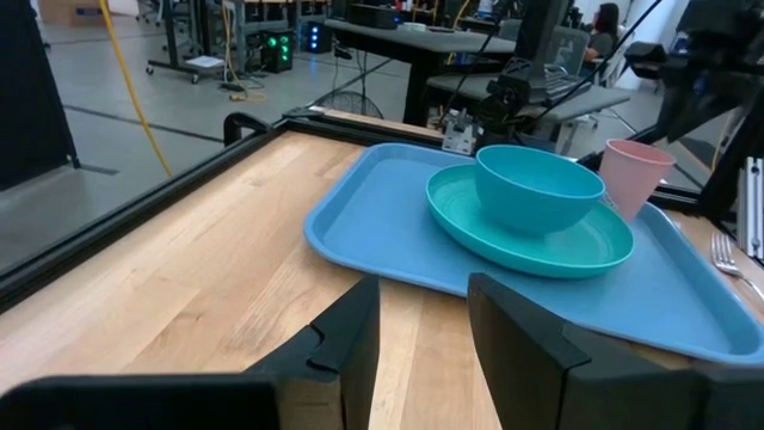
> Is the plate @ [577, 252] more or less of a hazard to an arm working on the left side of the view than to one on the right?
less
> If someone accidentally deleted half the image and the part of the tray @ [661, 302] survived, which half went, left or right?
left
